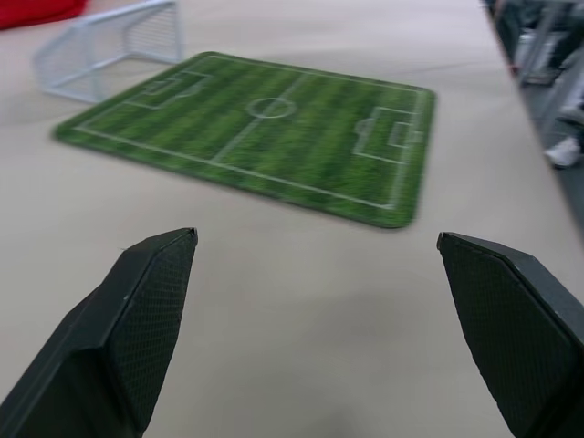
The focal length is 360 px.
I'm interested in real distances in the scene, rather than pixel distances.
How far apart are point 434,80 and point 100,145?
10.95 inches

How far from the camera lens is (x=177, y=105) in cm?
26.6

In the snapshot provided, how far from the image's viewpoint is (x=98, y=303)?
0.204 ft

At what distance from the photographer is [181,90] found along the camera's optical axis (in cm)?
28.7

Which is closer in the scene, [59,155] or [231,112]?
[59,155]

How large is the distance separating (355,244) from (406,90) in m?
0.194

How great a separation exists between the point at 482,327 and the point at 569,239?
0.126 metres

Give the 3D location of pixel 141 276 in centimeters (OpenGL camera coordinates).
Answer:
(-2.9, -1.1, -6.8)

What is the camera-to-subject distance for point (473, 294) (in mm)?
85

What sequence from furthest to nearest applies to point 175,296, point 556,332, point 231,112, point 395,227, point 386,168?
1. point 231,112
2. point 386,168
3. point 395,227
4. point 175,296
5. point 556,332

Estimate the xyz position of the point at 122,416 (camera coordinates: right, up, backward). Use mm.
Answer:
(-30, -35, -63)

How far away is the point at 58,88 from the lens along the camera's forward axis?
0.282m

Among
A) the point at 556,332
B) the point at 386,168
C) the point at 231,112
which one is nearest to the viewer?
the point at 556,332

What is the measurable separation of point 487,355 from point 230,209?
130mm

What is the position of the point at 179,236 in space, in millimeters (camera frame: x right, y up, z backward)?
(-28, -4, -90)

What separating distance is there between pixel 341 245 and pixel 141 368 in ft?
0.356

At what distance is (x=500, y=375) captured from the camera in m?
0.073

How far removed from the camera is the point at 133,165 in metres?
0.207

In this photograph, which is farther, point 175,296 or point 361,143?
point 361,143

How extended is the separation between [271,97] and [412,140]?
0.115m

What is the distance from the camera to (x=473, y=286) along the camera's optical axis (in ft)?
0.279

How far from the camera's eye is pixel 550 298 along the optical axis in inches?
2.50

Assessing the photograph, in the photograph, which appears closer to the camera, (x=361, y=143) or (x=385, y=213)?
(x=385, y=213)
